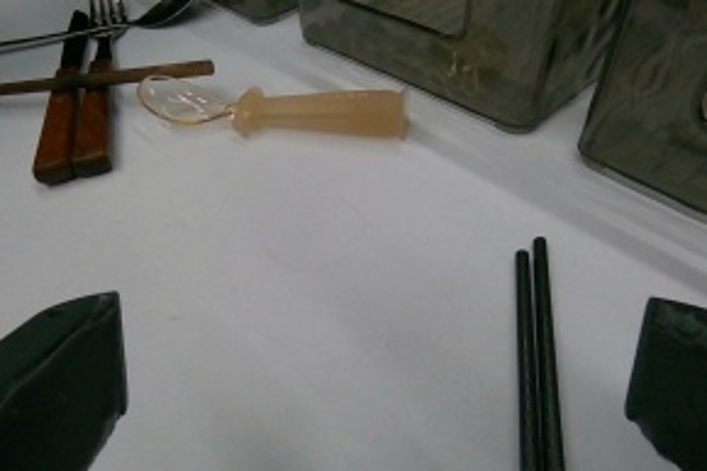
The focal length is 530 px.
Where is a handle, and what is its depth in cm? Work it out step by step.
Location: (362, 113)
Endpoints: (235, 112), (403, 112)
Apparent size = 403 - 235 = 168 px
True size ~ 7.6 cm
Distance = focal length * true size / apparent size = 530 * 7.6 / 168 = 24.0 cm
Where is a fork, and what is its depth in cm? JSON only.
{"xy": [91, 157], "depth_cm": 23.1}
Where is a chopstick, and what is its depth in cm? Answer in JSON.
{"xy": [542, 460], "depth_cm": 13.2}
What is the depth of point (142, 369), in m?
0.166
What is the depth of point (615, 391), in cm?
14.3
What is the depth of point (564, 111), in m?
0.229
